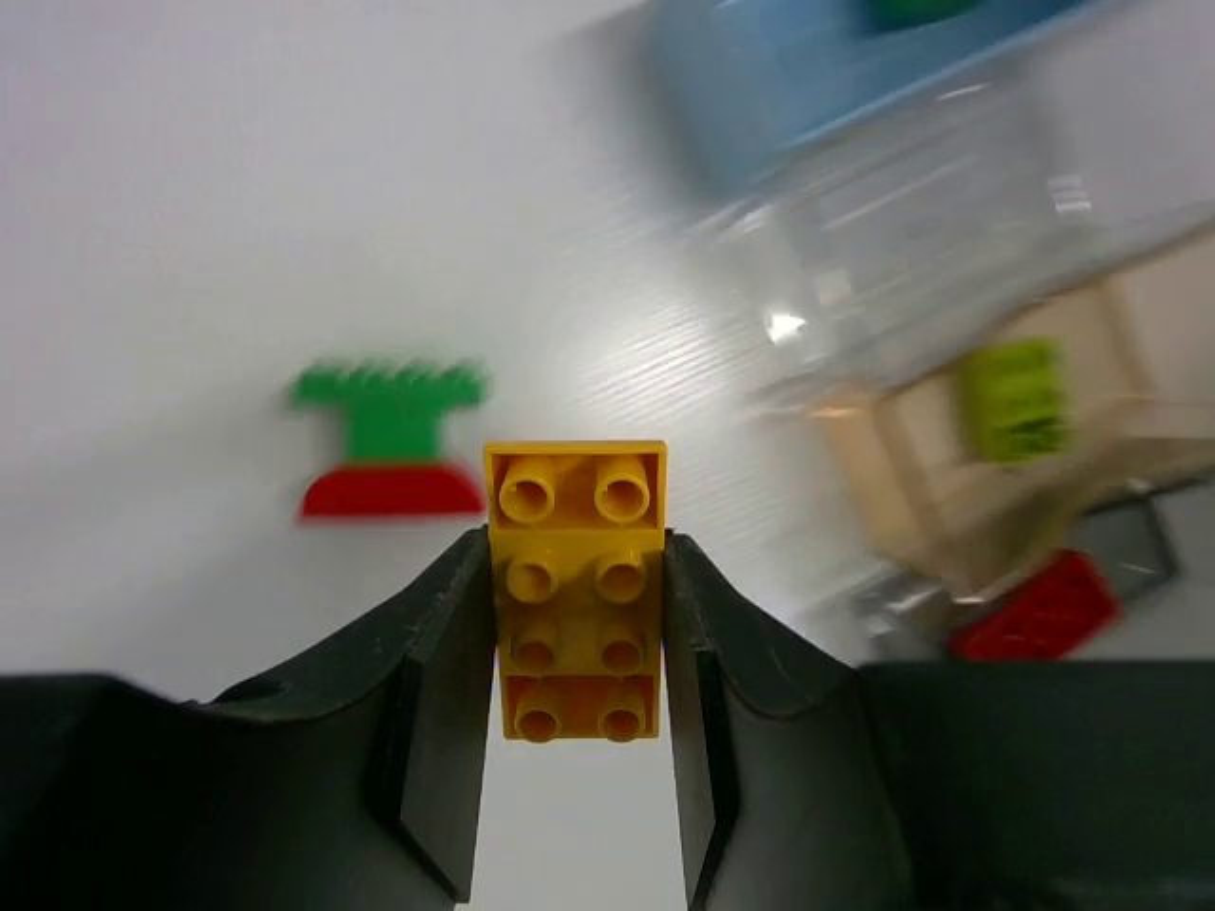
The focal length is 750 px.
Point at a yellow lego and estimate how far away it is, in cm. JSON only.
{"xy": [576, 507], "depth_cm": 13.3}
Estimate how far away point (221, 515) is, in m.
0.272
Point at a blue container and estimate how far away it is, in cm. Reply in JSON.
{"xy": [824, 57], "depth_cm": 29.4}
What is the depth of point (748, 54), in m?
0.286
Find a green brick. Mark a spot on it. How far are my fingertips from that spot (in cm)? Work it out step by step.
Where the fingertips would meet: pixel (581, 549), depth ≈ 14.9 cm
Green brick: pixel (1010, 384), depth ≈ 29.7 cm
Forward = object depth - fingertip depth = 29.7 - 14.9 = 14.8 cm
Right of the fingertips ≈ 16.6 cm
Down from the fingertips ≈ -4.7 cm
Distance = sqrt(forward^2 + right^2 + down^2) = sqrt(14.8^2 + 16.6^2 + (-4.7)^2) = 22.7 cm
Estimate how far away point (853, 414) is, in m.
0.310
